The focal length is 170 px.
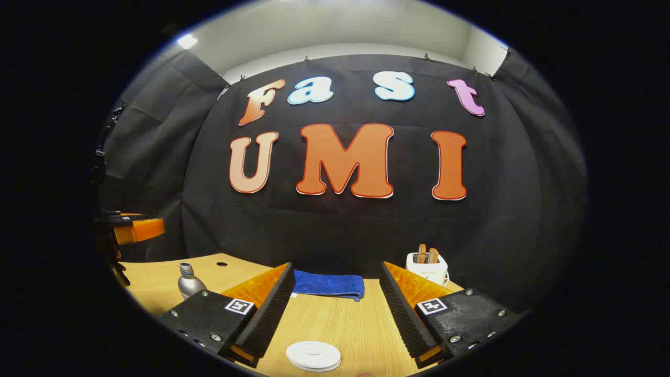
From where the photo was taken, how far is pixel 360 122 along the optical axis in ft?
2.05

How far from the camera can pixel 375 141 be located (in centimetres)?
60.0

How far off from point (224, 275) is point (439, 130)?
1.10m

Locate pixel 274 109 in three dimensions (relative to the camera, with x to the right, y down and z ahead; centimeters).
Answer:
(-32.2, -49.5, 72.8)

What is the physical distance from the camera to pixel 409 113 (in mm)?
577

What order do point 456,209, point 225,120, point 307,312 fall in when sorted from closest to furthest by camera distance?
point 307,312 < point 456,209 < point 225,120

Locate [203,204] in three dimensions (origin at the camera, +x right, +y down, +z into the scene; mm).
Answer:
(-760, 74, 737)

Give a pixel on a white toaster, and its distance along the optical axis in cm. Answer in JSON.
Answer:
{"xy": [428, 267], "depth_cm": 36.2}

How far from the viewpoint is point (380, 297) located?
0.45 meters

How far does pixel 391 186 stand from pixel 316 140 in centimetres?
36.1

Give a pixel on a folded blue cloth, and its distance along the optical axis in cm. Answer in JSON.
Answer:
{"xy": [326, 285], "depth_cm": 52.9}

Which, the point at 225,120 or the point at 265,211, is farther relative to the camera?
the point at 225,120

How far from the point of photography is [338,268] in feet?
2.02

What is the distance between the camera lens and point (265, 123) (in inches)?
28.51

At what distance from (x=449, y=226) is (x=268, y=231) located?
739mm

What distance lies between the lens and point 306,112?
0.69 metres

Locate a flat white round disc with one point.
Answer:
(313, 356)

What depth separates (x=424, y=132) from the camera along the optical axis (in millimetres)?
554

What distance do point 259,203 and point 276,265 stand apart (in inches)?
12.94

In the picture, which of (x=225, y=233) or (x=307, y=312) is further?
(x=225, y=233)
